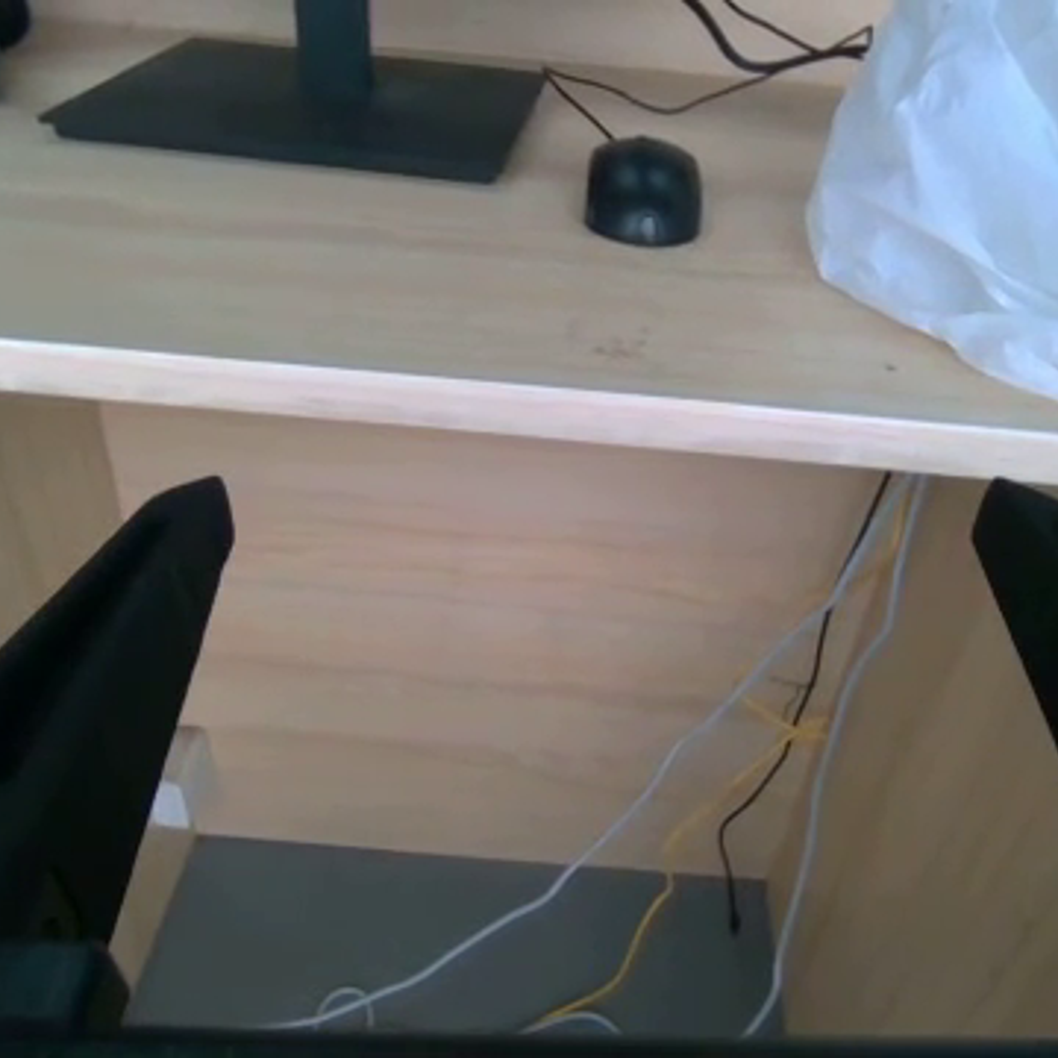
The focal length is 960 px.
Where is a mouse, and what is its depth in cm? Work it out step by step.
Pixel: (642, 174)
Opposite edges: (589, 192), (700, 192)
Apparent span = 700 − 589 = 111 px
Real span ≈ 4.7 cm
Depth = focal length × real span / apparent span = 960 × 4.7 / 111 = 40.6 cm
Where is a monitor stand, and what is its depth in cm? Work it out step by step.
Pixel: (315, 104)
Opposite edges: (142, 62), (534, 103)
Apparent span = √((534 − 142)² + (103 − 62)²) = 394 px
Real span ≈ 21.6 cm
Depth = focal length × real span / apparent span = 960 × 21.6 / 394 = 52.6 cm
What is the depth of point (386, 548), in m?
0.89
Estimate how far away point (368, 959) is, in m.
1.05
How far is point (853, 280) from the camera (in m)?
0.36
